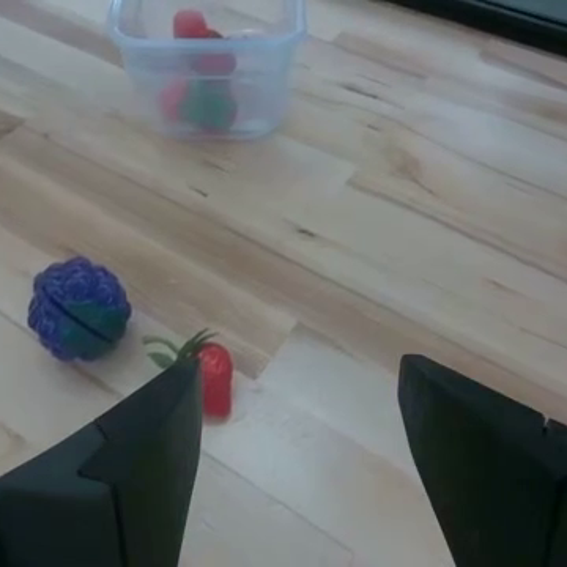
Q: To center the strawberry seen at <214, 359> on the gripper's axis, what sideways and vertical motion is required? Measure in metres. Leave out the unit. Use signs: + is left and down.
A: +0.029, +0.062
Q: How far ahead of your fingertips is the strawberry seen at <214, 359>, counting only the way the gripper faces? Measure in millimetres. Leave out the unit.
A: 119
